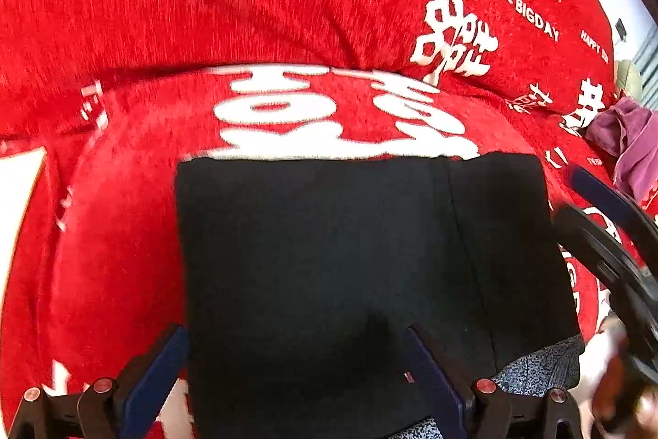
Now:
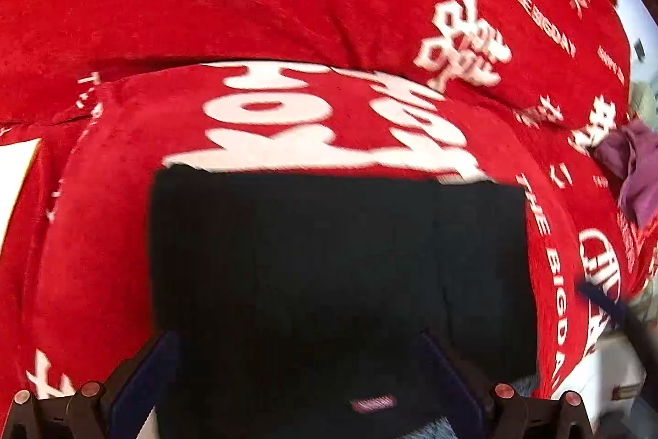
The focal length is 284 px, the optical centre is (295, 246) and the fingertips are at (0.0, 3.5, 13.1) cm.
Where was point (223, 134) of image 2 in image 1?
[236, 133]
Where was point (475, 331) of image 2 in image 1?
[506, 297]
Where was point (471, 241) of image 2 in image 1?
[489, 213]
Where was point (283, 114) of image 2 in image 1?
[291, 113]
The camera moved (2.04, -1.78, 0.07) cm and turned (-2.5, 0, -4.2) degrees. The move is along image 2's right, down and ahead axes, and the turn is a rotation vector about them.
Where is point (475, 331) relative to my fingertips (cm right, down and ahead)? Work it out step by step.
In image 1: (506, 297)
Lens distortion: noticeable, but triangulation still works here
Without the rotation = (506, 297) rotated by (2.5, 0, 4.2) degrees = (500, 299)
Shift in y = 299 - 331 = -32 px
Pixels from centre = 299 - 246 = 53 px
Depth = (focal length * move down - pixels from centre * move ahead) / shift = (284 * (-1.78) - 53 * 0.07) / (-32) = (-505.52 - 3.71) / (-32) = -509.23 / (-32) = 15.9 cm
Right of the camera ≈ 12.2 cm
Down from the camera ≈ 5.8 cm
Offset = (right, down, depth) - fingertips = (12.2, 5.8, 15.9) - (0.0, 3.5, 13.1) = (12.2, 2.3, 2.8) cm
Is that point where the fingertips would close? no
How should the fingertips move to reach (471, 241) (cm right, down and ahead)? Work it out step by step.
In image 1: (489, 213)
Lens distortion: too large to triangulate
Depth by eye ≈ 17.1 cm
Right of the camera ≈ 12.3 cm
Down from the camera ≈ -0.3 cm
Offset = (right, down, depth) - fingertips = (12.3, -0.3, 17.1) - (0.0, 3.5, 13.1) = (12.3, -3.8, 4.0) cm
Is that point where the fingertips would close? no
